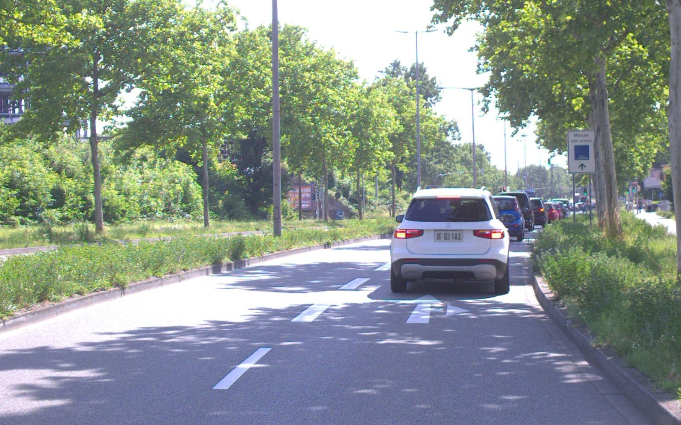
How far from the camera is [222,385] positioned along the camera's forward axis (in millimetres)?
11577

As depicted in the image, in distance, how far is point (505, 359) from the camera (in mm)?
13742

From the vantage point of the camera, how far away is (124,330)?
1622 cm

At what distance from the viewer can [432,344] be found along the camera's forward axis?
15.0 m

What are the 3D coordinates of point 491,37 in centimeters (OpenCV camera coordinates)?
(538, -621, 5131)

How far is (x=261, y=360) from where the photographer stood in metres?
13.4

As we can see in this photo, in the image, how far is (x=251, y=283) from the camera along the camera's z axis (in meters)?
25.1

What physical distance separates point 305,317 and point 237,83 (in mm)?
46685

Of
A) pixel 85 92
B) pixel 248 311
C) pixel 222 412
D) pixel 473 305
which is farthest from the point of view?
pixel 85 92

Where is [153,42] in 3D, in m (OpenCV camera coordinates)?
(-6.66, -6.05, 51.23)

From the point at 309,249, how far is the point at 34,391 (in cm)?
2642

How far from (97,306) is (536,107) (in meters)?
44.3

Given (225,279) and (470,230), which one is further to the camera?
(225,279)

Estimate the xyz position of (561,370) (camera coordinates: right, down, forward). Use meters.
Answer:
(1.98, 1.41, 12.91)

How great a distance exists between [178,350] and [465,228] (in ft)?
25.6

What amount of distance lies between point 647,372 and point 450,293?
38.7ft

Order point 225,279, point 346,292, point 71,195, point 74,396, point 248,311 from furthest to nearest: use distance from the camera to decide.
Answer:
point 71,195 > point 225,279 > point 346,292 > point 248,311 > point 74,396

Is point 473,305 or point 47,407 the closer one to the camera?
point 47,407

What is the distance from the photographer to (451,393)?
11210 millimetres

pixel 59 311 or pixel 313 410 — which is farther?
pixel 59 311

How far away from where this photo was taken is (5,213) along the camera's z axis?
68.2 meters

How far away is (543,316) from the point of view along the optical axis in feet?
61.2

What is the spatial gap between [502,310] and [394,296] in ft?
9.57
